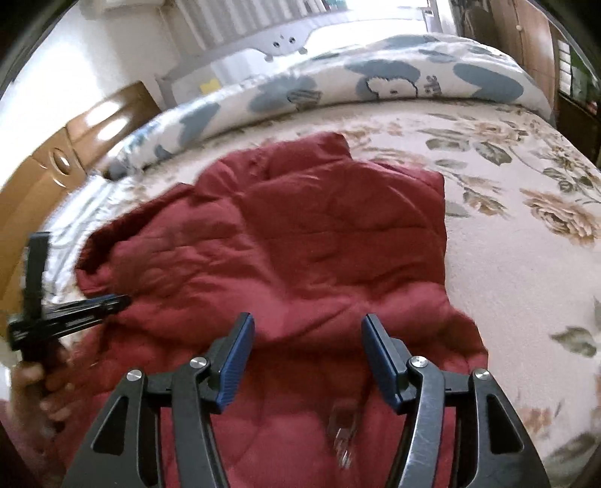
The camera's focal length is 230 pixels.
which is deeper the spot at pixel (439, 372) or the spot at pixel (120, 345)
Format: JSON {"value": "spot at pixel (120, 345)"}
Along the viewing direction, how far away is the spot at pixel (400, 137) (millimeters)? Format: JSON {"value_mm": 373}
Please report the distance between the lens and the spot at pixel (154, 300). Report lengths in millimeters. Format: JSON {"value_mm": 194}
